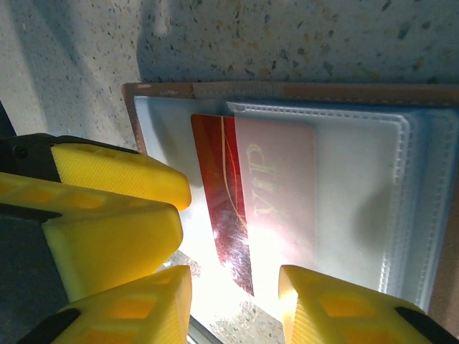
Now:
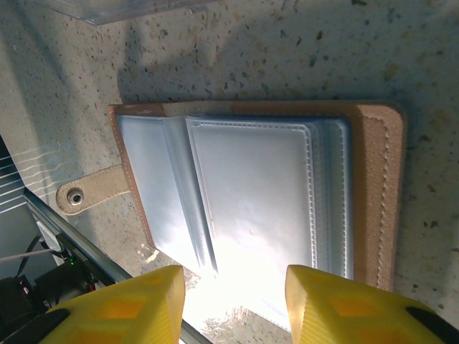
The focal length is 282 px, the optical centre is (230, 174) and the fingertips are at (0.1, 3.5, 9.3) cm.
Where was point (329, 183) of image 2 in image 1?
[418, 191]
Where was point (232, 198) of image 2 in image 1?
[279, 201]
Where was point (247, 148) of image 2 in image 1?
[307, 141]
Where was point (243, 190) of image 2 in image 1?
[296, 192]
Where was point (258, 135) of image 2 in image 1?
[327, 126]
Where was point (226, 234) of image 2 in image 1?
[262, 239]
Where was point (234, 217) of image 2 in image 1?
[276, 221]
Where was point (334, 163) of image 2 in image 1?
[430, 167]
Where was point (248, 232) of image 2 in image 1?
[292, 241]
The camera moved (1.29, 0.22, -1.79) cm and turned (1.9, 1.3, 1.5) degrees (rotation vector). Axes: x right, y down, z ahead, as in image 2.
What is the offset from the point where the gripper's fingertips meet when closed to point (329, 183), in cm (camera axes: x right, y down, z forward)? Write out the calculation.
Same point in image 1: (418, 191)
Lens distortion: small
Without the rotation = (418, 191) rotated by (-1.9, -1.3, -1.5) degrees = (410, 195)
Disparity in x = 410 - 329 = 81 px
Pixels from centre = 410 - 230 = 180 px
Depth = (focal length × move right - pixels from centre × move ahead) / disparity = (282 × 1.29 - 180 × (-1.79)) / 81 = (363.78 - (-322.2)) / 81 = 685.98 / 81 = 8.5 cm
Right of the camera = (x - centre x) × depth / focal length = (329 - 230) × 8.5 / 282 = 3.0 cm
Down from the camera = (y - centre y) × depth / focal length = (183 - 174) × 8.5 / 282 = 0.3 cm
From the fingertips = (right, down, depth) - fingertips = (3.0, 0.3, 8.5) - (0.1, 3.5, 9.3) = (2.9, -3.2, -0.8) cm
If I closed now, would that point be between the fingertips? no
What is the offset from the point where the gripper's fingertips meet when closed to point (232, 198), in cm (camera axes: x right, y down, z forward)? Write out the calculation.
Same point in image 1: (279, 201)
Lens distortion: small
Without the rotation = (279, 201) rotated by (-1.9, -1.3, -1.5) degrees = (273, 209)
Disparity in x = 273 - 232 = 41 px
Pixels from centre = 273 - 230 = 43 px
Depth = (focal length × move right - pixels from centre × move ahead) / disparity = (282 × 1.29 - 43 × (-1.79)) / 41 = (363.78 - (-76.97)) / 41 = 440.75 / 41 = 10.8 cm
Right of the camera = (x - centre x) × depth / focal length = (232 - 230) × 10.8 / 282 = 0.1 cm
Down from the camera = (y - centre y) × depth / focal length = (198 - 174) × 10.8 / 282 = 0.9 cm
From the fingertips = (right, down, depth) - fingertips = (0.1, 0.9, 10.8) - (0.1, 3.5, 9.3) = (0.0, -2.6, 1.5) cm
If I closed now, would that point be between the fingertips? no
